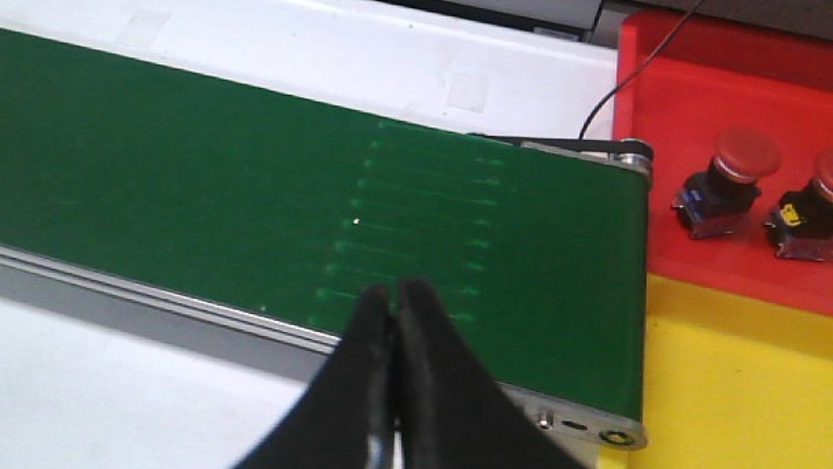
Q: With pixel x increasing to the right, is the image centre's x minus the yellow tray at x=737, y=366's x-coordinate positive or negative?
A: Negative.
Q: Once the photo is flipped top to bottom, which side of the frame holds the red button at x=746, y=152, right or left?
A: Right.
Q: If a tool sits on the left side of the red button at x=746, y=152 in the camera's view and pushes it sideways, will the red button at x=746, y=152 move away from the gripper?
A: Yes.
